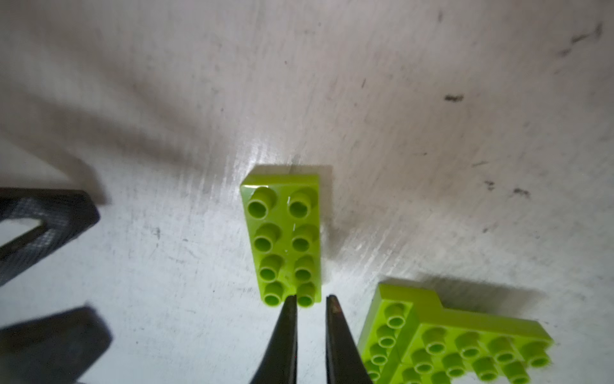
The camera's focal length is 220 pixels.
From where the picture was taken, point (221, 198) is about 10.0 cm away.
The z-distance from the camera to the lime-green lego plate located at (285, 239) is 10.0 cm.
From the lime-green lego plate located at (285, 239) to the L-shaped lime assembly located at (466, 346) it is 9.8 cm.
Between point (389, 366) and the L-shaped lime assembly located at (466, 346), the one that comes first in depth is the L-shaped lime assembly located at (466, 346).
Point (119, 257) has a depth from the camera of 11.5 cm.
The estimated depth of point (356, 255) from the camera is 11.3 cm.
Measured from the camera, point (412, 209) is 10.1 cm away.
